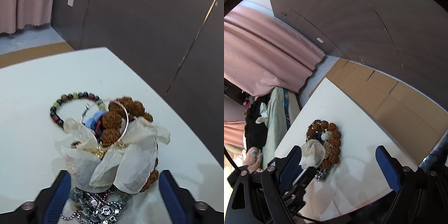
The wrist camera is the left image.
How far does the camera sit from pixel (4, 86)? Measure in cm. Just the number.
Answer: 20.2
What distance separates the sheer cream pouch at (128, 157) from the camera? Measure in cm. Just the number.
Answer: 11.9
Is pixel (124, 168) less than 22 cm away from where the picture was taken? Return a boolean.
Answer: true
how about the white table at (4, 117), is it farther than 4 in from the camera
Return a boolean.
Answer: true
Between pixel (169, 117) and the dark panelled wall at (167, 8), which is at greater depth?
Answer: dark panelled wall at (167, 8)
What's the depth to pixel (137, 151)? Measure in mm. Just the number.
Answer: 122
